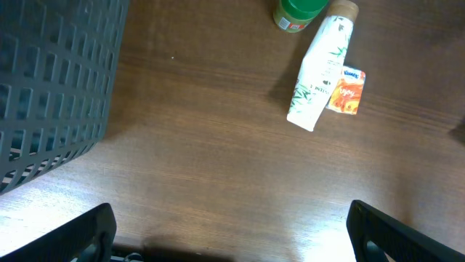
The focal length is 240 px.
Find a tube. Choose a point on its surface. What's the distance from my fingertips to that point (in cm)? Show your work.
Where the fingertips would meet: pixel (231, 215), depth ≈ 9.5 cm
Tube: pixel (320, 71), depth ≈ 38.9 cm
Forward = object depth - fingertip depth = 38.9 - 9.5 = 29.4 cm
Right of the fingertips ≈ 14.5 cm
Down from the fingertips ≈ -13.3 cm
Distance = √(forward² + right² + down²) = √(29.4² + 14.5² + (-13.3)²) = 35.4 cm
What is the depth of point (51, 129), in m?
0.25
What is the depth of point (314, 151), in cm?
42.8
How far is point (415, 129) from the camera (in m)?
0.43
